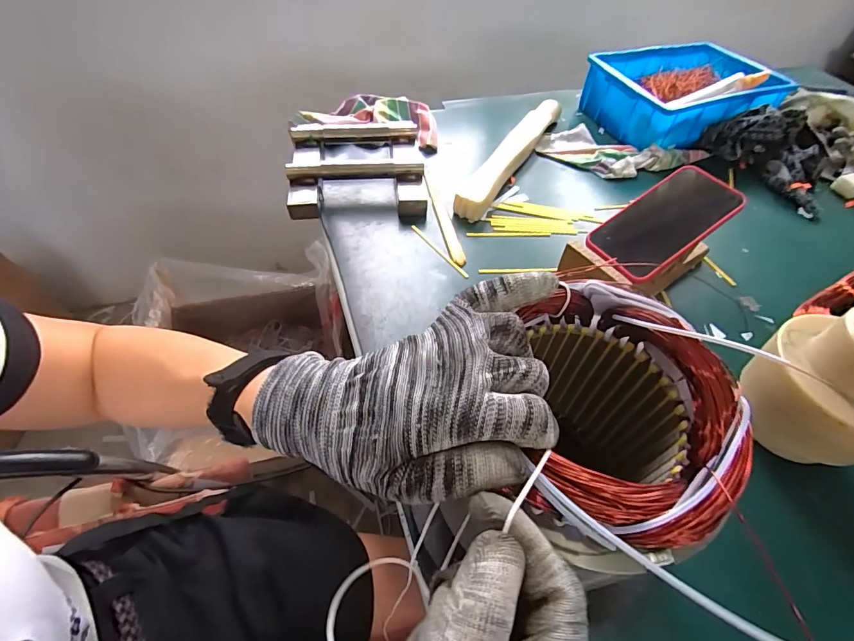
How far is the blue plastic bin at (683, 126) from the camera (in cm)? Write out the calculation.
Edge pixels: (578, 104), (798, 86)
Actual size ≈ 38.0 cm
Size in pixels = √((798 - 578)² + (104 - 86)²) = 221 px
Focal length ≈ 420 px
Depth = focal length · actual size / size in pixels = 420 · 38.0 / 221 = 72.2 cm
